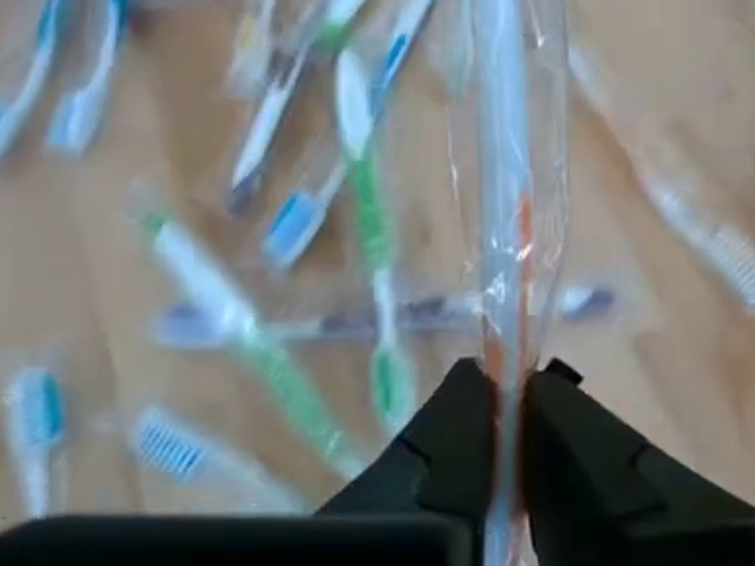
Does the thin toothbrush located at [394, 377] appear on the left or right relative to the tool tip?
left
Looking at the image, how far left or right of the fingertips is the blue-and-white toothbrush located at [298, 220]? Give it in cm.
7.2 cm left
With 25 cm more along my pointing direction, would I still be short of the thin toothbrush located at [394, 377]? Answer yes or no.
no
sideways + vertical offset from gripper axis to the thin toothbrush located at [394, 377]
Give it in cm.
3.1 cm left; 6.9 cm down
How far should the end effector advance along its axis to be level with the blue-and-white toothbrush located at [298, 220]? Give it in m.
about 0.162 m
